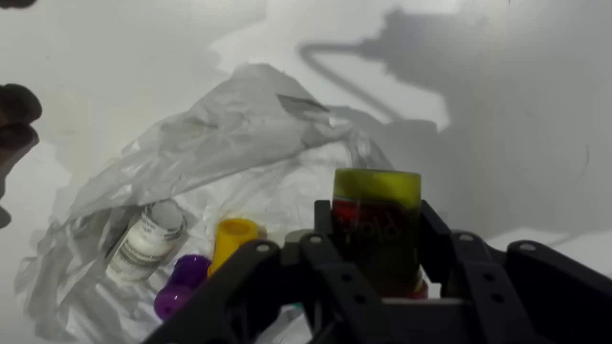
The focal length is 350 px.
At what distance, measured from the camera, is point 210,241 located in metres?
0.34

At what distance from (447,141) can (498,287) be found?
0.22 m

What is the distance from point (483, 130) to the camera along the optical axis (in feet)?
0.94

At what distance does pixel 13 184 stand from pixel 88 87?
14.0 centimetres

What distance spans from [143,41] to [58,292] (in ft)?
0.69

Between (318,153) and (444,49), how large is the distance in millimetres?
124

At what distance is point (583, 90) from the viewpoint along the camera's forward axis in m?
0.27

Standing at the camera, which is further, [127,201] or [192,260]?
[192,260]

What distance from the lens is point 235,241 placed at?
302mm

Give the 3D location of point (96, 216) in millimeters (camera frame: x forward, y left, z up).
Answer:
(249, 150, -30)

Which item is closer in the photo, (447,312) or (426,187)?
(447,312)

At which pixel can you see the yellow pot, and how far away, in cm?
[377, 220], 14.9 cm

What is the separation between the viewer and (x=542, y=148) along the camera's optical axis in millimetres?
292

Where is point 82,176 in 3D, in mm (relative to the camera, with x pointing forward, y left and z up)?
(329, 211, -2)

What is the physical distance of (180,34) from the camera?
0.868 ft

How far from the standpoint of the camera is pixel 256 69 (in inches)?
10.80

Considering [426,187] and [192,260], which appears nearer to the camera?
[426,187]

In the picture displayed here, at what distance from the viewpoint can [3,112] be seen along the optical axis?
27.3 cm
